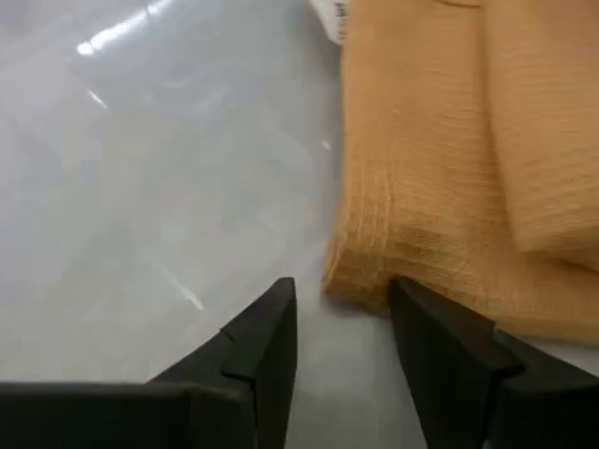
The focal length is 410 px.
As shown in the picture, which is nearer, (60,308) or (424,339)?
(424,339)

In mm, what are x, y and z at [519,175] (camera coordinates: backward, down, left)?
(-110, -14, -60)

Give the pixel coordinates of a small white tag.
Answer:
[333,19]

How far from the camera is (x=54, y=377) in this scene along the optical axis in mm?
102

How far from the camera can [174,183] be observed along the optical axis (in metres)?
0.129

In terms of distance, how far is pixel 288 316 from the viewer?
0.279ft

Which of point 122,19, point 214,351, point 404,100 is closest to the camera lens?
point 214,351

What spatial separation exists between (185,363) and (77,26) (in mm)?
158

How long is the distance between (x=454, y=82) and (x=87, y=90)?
12.9 centimetres

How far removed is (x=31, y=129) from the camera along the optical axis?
0.138 meters

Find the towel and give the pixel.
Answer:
(501,162)

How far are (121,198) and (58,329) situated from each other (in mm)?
42

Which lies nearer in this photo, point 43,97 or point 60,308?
point 60,308

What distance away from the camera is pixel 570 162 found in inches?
4.01

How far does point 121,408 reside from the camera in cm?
3.5

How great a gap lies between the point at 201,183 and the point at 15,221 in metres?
0.056

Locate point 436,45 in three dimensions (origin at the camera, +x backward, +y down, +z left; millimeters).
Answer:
(-144, -64, -49)

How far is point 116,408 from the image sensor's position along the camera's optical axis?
0.116 feet

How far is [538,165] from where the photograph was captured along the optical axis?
10.7 centimetres
